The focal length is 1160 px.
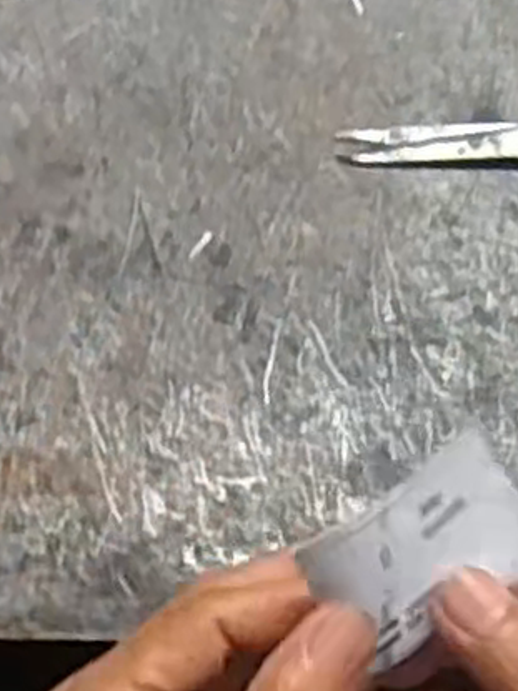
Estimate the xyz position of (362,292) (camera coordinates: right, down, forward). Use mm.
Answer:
(36, -18, 398)

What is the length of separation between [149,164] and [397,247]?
0.095 metres

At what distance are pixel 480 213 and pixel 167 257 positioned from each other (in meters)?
0.112

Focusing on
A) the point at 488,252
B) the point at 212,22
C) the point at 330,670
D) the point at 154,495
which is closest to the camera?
the point at 330,670

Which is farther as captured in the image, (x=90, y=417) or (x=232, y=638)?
(x=90, y=417)

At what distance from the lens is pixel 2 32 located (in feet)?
1.477

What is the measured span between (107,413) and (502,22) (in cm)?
21.9

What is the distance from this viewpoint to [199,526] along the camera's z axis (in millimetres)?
359

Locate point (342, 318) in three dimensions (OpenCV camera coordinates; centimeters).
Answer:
(2.8, -0.9, 39.2)

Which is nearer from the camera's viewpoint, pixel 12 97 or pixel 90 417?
pixel 90 417

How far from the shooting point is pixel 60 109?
0.434m

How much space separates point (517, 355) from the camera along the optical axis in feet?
1.263

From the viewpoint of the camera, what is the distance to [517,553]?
0.294 m

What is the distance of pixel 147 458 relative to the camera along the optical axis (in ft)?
1.214

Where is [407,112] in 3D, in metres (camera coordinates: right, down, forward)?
(0.055, -0.087, 0.430)

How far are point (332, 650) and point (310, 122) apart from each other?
8.87 inches

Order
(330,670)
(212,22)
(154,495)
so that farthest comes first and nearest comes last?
(212,22), (154,495), (330,670)

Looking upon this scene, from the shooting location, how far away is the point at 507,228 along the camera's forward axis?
408 mm

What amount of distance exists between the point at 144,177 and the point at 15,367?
8.5 centimetres

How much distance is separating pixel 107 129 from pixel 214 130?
1.54 inches

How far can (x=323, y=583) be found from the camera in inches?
10.58

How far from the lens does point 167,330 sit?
392 mm
